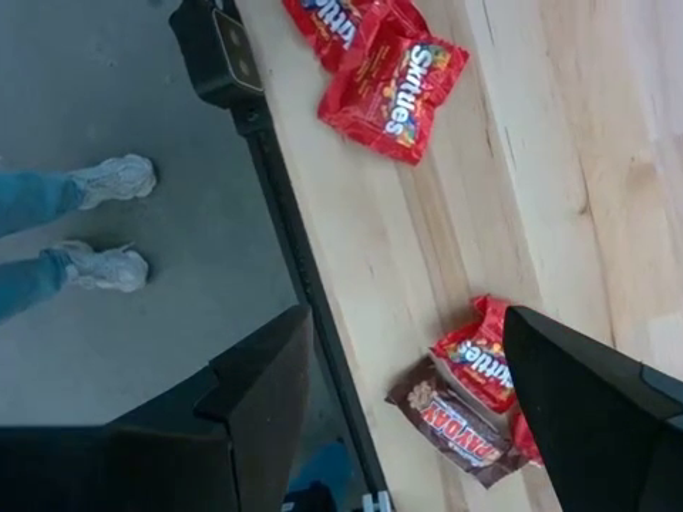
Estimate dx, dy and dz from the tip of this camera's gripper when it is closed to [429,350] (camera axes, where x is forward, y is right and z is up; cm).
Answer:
(21.1, 4.2, -4.8)

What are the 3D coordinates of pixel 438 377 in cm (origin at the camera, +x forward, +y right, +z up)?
(31.2, 6.7, -8.3)

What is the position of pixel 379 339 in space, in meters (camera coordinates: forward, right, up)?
(0.325, 0.027, -0.058)

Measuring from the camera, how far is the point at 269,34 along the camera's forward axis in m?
0.305

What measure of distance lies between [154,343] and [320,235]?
1112 mm

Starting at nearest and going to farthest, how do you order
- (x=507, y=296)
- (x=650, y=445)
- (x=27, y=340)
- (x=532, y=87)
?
1. (x=650, y=445)
2. (x=532, y=87)
3. (x=507, y=296)
4. (x=27, y=340)

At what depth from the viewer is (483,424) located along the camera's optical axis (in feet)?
0.995

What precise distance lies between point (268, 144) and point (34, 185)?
915mm

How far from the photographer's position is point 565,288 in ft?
0.981

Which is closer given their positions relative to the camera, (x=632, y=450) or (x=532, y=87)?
(x=632, y=450)

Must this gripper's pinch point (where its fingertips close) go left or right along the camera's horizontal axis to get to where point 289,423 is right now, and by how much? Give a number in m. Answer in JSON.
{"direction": "left", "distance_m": 0.029}

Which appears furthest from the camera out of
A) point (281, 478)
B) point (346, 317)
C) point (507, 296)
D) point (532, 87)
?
point (346, 317)

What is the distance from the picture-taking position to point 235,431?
6.3 centimetres

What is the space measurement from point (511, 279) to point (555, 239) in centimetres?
3.9

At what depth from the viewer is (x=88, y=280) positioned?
3.894 ft

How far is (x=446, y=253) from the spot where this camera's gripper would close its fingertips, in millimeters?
208

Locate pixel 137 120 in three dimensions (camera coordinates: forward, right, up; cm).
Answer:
(120.6, -51.5, 34.5)

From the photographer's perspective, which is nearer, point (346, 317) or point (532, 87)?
point (532, 87)

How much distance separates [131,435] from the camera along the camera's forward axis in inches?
1.65

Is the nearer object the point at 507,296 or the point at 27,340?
the point at 507,296

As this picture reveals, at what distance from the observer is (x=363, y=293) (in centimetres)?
32.1

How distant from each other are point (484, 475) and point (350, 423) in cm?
10.0

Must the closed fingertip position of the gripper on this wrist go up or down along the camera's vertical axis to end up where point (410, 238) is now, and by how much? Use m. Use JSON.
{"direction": "up", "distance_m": 0.030}

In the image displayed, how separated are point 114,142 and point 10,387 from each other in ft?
2.521

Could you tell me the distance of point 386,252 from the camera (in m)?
0.315

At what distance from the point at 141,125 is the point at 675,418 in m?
1.322

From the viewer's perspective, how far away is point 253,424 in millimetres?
70
